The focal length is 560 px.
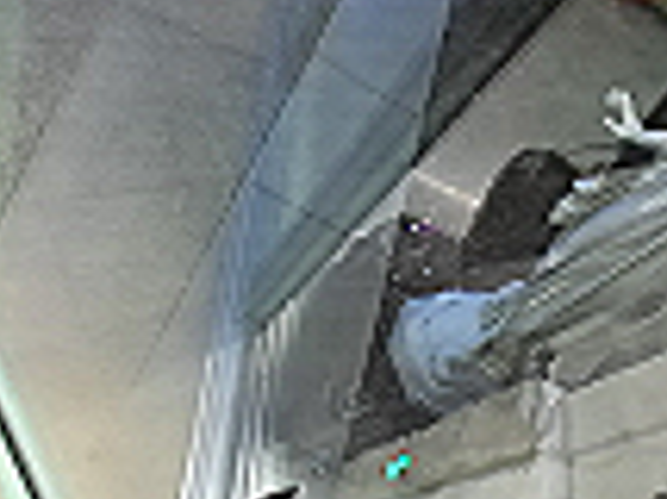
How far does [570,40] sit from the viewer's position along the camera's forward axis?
0.16 metres

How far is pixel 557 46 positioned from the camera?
168 mm

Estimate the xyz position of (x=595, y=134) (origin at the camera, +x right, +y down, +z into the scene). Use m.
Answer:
(0.086, -0.038, 0.176)

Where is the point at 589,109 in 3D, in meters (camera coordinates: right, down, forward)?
(0.082, -0.046, 0.173)

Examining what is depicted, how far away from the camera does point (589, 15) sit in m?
0.15

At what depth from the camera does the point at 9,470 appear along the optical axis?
1.06 meters

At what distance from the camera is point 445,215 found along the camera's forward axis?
0.25 meters

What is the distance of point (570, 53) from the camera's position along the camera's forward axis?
0.17 m

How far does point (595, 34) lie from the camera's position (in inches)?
6.19

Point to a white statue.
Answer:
(632,271)

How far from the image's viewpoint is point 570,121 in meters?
0.18
